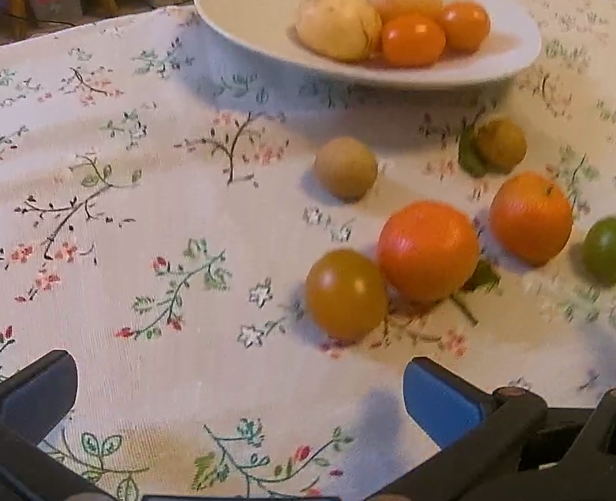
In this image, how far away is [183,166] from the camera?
0.23 metres

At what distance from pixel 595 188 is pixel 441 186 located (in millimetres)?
89

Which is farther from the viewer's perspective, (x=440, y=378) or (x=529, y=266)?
(x=529, y=266)

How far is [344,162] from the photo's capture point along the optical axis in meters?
0.21

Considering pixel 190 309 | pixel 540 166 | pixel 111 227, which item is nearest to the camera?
pixel 190 309

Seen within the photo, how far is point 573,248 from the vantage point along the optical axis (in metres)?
0.22

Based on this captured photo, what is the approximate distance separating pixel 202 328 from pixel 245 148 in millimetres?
97

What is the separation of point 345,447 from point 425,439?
0.03 m

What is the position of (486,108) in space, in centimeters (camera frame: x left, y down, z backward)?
(-10.4, -7.9, -27.2)

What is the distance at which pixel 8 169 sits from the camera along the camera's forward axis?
0.717 ft

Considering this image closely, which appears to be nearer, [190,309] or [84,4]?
[190,309]

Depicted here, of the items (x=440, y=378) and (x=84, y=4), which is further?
(x=84, y=4)

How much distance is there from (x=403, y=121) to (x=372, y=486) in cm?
18.1

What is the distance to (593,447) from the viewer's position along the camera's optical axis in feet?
0.23

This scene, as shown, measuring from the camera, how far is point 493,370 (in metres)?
0.18

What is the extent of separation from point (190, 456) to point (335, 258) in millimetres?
82

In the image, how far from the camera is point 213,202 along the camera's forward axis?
0.719 ft

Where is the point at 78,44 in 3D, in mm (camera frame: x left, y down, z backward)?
(155, -143, -305)

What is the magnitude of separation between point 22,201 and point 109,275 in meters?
0.07

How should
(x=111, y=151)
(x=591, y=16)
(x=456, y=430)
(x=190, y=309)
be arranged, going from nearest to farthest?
(x=456, y=430) < (x=190, y=309) < (x=111, y=151) < (x=591, y=16)

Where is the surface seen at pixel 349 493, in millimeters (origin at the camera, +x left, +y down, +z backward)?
(-15, 75, -145)

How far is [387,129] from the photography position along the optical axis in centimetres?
25.6

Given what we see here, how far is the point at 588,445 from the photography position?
7.2 centimetres
